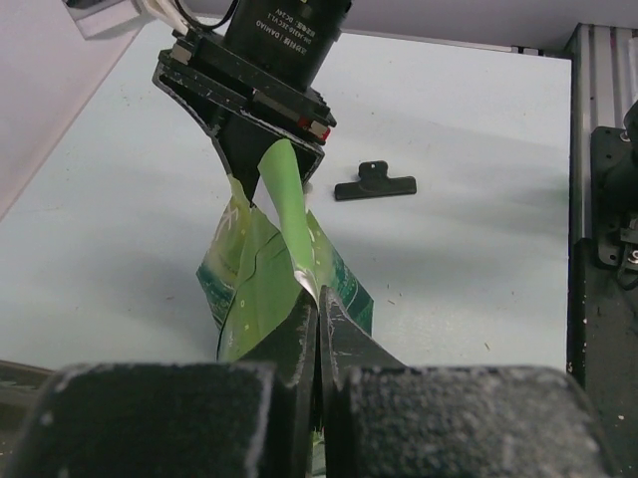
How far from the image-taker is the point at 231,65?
7.97 inches

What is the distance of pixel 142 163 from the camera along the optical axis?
0.538 meters

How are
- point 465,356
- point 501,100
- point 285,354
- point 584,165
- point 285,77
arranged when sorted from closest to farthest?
point 285,354 → point 285,77 → point 465,356 → point 584,165 → point 501,100

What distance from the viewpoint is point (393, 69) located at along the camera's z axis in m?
0.595

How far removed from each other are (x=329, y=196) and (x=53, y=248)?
13.93 inches

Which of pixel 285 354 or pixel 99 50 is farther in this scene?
pixel 99 50

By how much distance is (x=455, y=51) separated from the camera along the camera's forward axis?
60.4cm

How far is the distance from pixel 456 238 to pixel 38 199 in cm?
54.9

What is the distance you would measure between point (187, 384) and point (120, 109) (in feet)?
2.176

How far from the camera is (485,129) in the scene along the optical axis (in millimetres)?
530

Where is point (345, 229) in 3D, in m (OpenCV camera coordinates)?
(0.028, -0.015, 0.474)

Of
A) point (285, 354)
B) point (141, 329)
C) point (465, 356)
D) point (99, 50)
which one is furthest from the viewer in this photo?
point (99, 50)

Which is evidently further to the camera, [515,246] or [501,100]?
[501,100]

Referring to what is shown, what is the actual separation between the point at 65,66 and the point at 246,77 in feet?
1.741

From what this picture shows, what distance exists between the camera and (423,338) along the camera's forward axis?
41.1 cm

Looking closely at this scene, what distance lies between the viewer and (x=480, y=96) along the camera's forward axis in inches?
21.98

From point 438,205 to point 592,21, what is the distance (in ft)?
1.376

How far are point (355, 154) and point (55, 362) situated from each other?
0.431m

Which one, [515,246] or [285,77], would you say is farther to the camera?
[515,246]

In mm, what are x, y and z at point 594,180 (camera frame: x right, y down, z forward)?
(334, -76, 474)

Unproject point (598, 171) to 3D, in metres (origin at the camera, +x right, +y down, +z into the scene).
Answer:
(0.342, -0.087, 0.478)

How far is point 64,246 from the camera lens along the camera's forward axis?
1.593ft

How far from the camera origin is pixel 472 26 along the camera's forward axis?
0.645m
